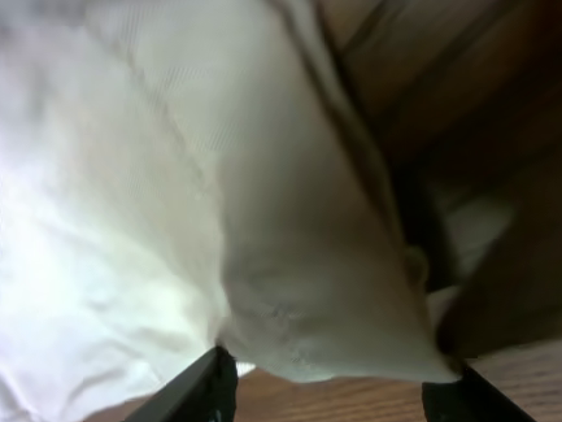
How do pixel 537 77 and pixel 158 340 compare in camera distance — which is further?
pixel 158 340

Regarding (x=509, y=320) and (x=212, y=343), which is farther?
(x=212, y=343)

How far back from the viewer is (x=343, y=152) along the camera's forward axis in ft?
0.216

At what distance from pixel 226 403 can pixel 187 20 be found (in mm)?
75

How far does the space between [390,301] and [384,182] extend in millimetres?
24

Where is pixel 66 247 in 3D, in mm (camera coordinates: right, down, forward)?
(-55, 10, 116)

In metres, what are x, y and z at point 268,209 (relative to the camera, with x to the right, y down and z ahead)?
(-0.002, 0.000, 0.078)

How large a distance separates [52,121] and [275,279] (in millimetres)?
54

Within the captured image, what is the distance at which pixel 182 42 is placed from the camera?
0.066m

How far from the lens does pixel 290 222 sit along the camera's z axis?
0.255 feet

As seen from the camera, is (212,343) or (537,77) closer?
(537,77)

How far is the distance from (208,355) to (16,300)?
0.297 feet

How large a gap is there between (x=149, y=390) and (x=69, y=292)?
4.5 cm

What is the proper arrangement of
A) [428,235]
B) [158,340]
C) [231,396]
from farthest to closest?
[158,340] > [231,396] > [428,235]

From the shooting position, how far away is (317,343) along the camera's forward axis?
0.088 meters

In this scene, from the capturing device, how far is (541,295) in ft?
0.228

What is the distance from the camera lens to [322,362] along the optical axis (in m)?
0.089

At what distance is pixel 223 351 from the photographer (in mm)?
91

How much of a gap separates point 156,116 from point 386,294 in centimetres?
5.3

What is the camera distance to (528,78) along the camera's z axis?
0.050 meters

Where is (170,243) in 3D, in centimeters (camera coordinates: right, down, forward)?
(-2.4, 0.7, 9.8)

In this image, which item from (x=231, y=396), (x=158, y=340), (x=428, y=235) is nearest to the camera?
(x=428, y=235)

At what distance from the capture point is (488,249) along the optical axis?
0.226ft
